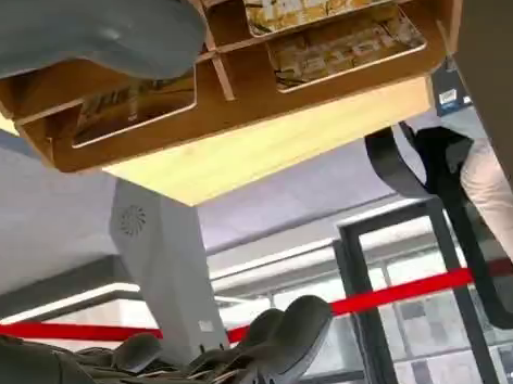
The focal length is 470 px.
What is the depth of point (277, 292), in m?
3.829
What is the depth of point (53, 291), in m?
3.246
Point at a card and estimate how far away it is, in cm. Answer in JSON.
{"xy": [339, 47], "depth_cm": 18.1}
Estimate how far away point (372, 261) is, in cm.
336.8
